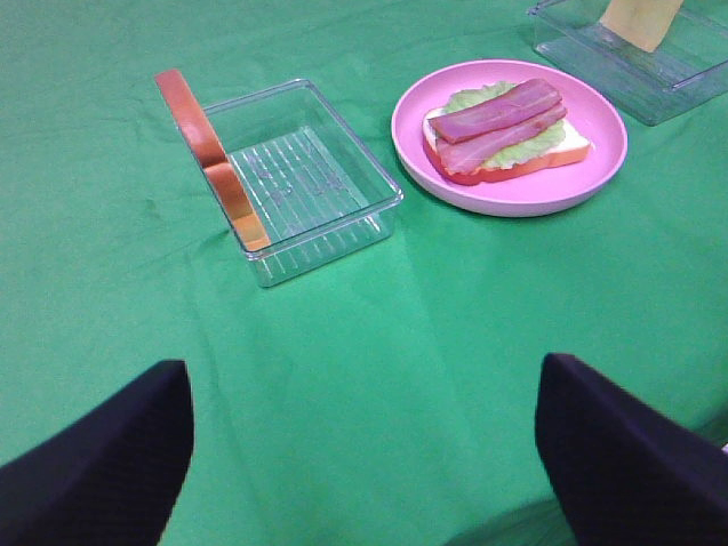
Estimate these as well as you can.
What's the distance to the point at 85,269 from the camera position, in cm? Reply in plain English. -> The depth of the point at 85,269 is 46.1 centimeters.
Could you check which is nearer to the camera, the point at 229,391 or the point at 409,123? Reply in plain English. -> In the comparison between the point at 229,391 and the point at 409,123, the closer to the camera is the point at 229,391.
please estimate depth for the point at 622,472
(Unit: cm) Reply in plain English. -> The camera is separated from the point at 622,472 by 8.9 centimeters.
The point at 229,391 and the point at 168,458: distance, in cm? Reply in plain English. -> The vector from the point at 229,391 to the point at 168,458 has a length of 29.1 centimeters.
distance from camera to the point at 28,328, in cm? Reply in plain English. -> The distance between the camera and the point at 28,328 comes out to 42.7 centimeters.
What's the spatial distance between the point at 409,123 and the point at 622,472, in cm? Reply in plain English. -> The distance of the point at 409,123 from the point at 622,472 is about 48.6 centimeters.
